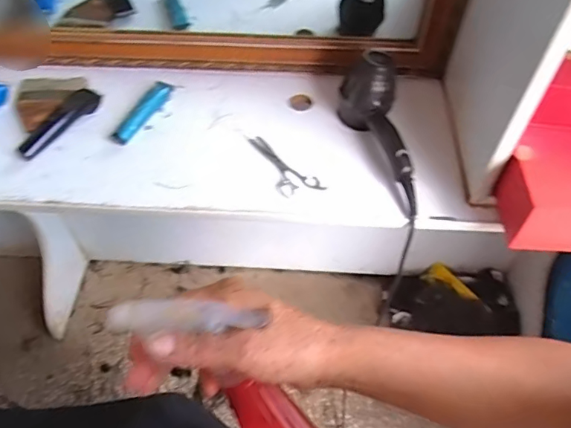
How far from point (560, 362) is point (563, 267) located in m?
1.029

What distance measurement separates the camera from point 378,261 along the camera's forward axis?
4.685ft

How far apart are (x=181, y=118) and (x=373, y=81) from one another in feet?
1.099

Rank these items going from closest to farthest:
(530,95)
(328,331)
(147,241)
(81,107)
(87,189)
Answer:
1. (328,331)
2. (530,95)
3. (87,189)
4. (81,107)
5. (147,241)

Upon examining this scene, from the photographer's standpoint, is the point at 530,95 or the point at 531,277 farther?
the point at 531,277

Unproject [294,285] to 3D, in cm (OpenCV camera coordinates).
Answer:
(2.7, 22.2, 150.5)

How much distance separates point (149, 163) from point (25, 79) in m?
0.311

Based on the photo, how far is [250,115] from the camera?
86.2 centimetres

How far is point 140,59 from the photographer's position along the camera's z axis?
93.0cm

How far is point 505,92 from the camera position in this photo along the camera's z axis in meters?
0.703

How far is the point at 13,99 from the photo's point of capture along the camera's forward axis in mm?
863

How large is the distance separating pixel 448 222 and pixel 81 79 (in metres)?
0.695

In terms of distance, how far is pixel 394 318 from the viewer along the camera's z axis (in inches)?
55.24

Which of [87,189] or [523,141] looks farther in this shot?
[87,189]

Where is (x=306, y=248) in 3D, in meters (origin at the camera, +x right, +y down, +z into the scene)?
(0.065, 0.106, 1.485)

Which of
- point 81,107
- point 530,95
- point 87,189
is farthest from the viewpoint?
point 81,107

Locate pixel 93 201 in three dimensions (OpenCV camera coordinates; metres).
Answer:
(-0.296, -0.019, 0.749)

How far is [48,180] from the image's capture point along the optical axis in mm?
776

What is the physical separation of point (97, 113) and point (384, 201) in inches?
20.22

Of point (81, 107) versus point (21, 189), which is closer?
point (21, 189)

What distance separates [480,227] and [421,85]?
0.316 metres

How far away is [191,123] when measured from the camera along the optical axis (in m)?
0.847

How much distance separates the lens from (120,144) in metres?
0.816
